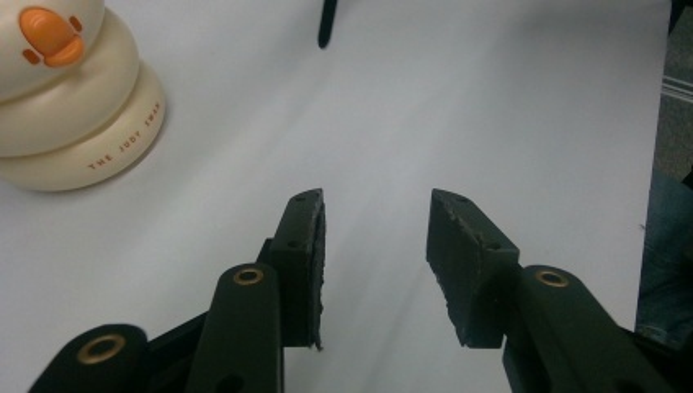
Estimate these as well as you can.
<question>how far away is the point at (74, 105) from the camera in this shot
Answer in a sentence.</question>
<answer>The z-distance from the camera to the point at (74, 105) is 16.6 cm.</answer>
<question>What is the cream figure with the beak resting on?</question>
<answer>The white surface</answer>
<question>Where along the depth axis is point (381, 272), counting from the camera? Answer in a sentence.</question>
<answer>Point (381, 272) is at a depth of 18.1 cm.</answer>
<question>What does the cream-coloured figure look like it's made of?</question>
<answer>It looks like smooth plastic or vinyl.</answer>
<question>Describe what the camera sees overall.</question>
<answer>An open two-fingered black gripper reaches over a plain white surface with nothing between its fingers. A cream-coloured rounded object with an orange beak sits at the upper left, and the tip of a thin black object shows at the top. Beyond the right edge of the surface, some grey flooring and blue fabric are partly visible.</answer>
